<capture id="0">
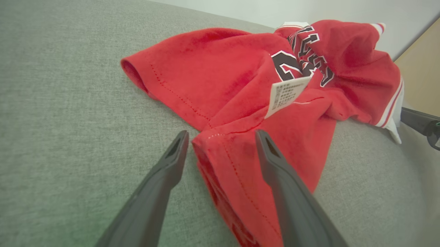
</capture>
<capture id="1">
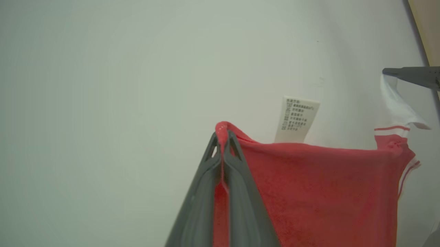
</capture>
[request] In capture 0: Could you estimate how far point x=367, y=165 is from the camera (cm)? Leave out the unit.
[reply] 18.8
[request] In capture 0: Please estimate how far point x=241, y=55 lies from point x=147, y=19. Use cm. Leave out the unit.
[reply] 14.0
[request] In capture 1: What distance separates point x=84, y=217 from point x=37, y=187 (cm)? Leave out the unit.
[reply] 11.1
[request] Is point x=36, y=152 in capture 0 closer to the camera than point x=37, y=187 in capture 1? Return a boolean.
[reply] true
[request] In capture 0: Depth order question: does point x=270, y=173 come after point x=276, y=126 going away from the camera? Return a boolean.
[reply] false
